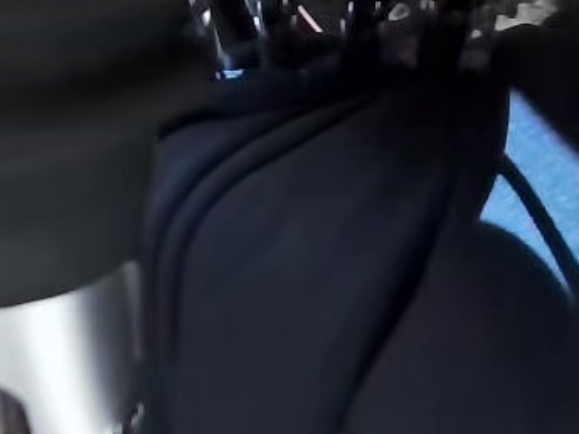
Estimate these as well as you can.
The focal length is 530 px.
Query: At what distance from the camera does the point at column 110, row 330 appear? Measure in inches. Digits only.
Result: 3.4
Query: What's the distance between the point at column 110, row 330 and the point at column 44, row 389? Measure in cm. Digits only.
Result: 1.4
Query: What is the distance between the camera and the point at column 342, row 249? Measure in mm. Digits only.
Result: 96
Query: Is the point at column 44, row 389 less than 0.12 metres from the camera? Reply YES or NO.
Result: YES
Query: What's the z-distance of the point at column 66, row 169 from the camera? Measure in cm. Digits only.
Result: 6.8
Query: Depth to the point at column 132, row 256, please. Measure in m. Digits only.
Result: 0.085
